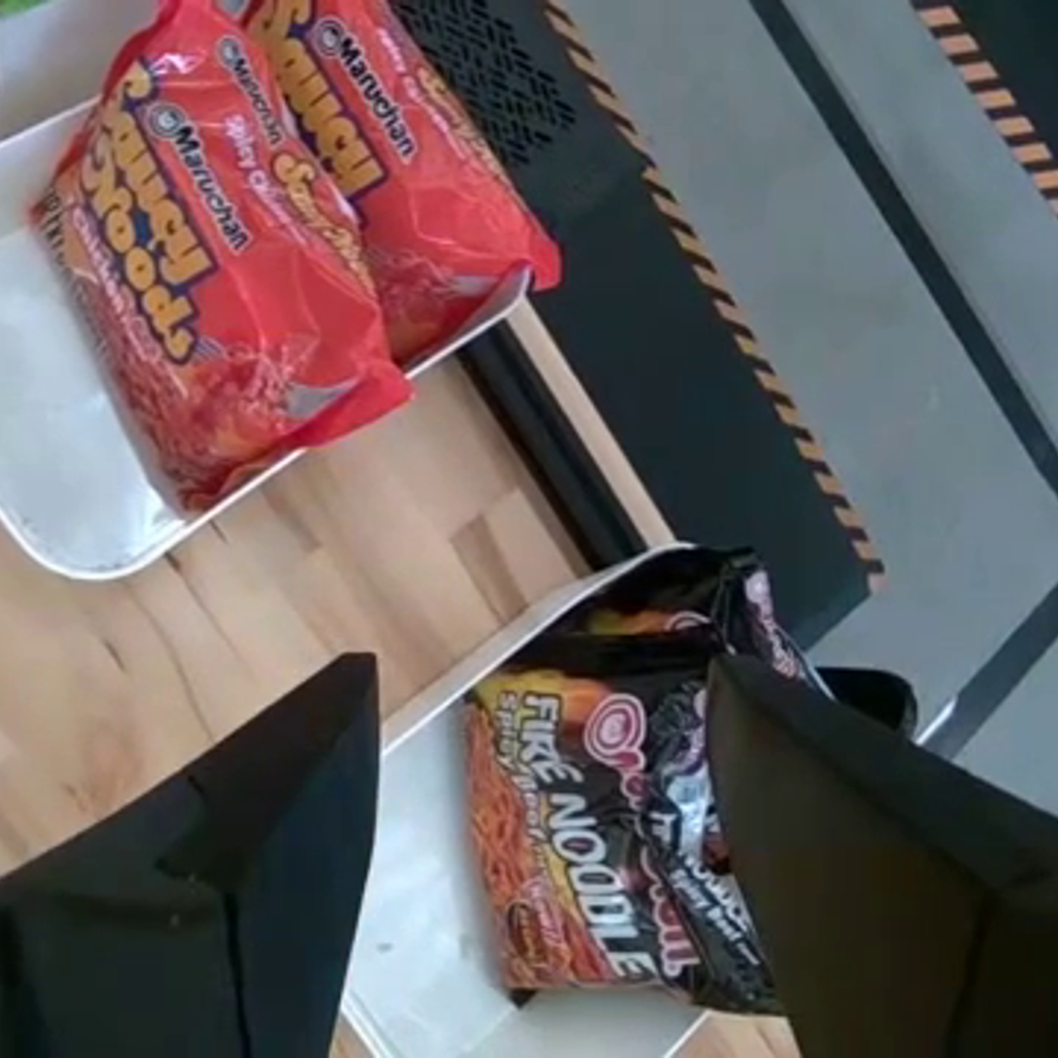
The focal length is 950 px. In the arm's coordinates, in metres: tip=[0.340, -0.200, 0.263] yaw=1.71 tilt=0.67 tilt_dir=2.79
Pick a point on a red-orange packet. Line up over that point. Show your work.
Red-orange packet: at (195, 221)
Going straight down, the gripper lands at: (238, 738)
Offset right in the picture ≈ -0.035 m
Offset up in the picture ≈ 0.148 m
Picture right, in the arm's axes = (cos(yaw), sin(yaw)) = (cos(1.71), sin(1.71)) = (-0.139, 0.990)
Picture up, in the arm's axes = (-sin(yaw), cos(yaw)) = (-0.990, -0.139)
Move = offset right × picture right + offset up × picture up = -0.035 × (-0.139, 0.990) + 0.148 × (-0.990, -0.139) = (-0.142, -0.055) m
Target = tip + move = (0.340, -0.200) + (-0.142, -0.055) = (0.198, -0.255) m
Length of the move = √((-0.142)² + (-0.055)²) = 0.152 m
Lined up already (within 0.02 m)? 0.152 ≥ 0.02, so no
